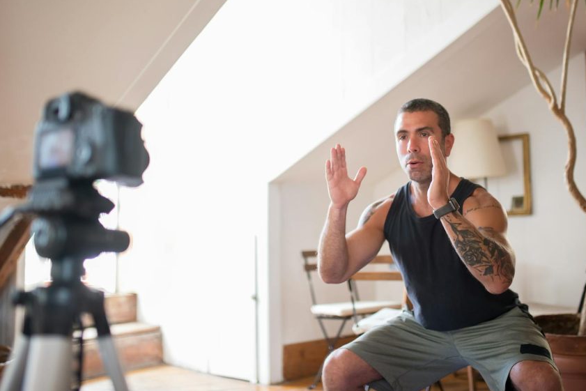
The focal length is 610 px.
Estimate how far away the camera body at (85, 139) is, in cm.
86.3
